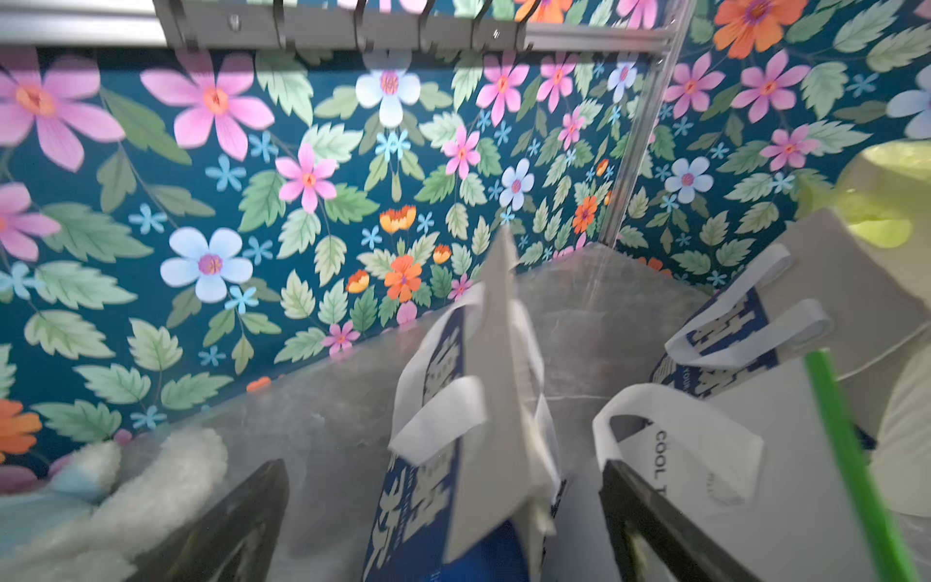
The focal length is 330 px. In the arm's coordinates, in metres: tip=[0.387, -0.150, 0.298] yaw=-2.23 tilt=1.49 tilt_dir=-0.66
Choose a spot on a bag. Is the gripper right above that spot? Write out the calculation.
Bag: pixel (810, 298)
Going straight down, the gripper lands: below the image
Gap right in the image ≈ 0.276 m
Gap up in the image ≈ 0.155 m
Image right, in the arm's axes = (cos(yaw), sin(yaw)) = (cos(-2.23), sin(-2.23)) = (-0.612, -0.790)
Image up, in the arm's axes = (-sin(yaw), cos(yaw)) = (0.790, -0.612)
Move = gap right · image right + gap up · image up = 0.276 · (-0.612, -0.790) + 0.155 · (0.790, -0.612) = (-0.046, -0.313) m
Target = tip + move = (0.387, -0.150) + (-0.046, -0.313) = (0.341, -0.463) m
Distance to move = √((-0.046)² + (-0.313)²) = 0.316 m
Lined up (within 0.02 m)? 0.316 ≥ 0.02, so no
